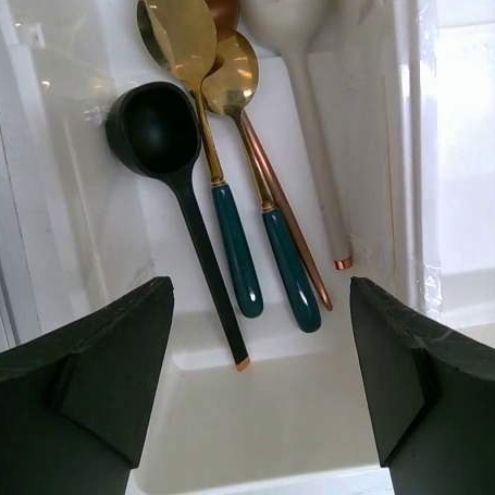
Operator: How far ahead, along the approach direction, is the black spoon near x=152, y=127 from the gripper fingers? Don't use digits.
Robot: Ninety-six millimetres
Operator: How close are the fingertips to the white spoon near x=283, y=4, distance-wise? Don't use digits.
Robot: One hundred forty-four millimetres
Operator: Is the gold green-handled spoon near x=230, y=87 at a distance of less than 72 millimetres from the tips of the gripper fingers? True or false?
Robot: False
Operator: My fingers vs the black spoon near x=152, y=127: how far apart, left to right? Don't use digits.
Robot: Left by fifty-five millimetres
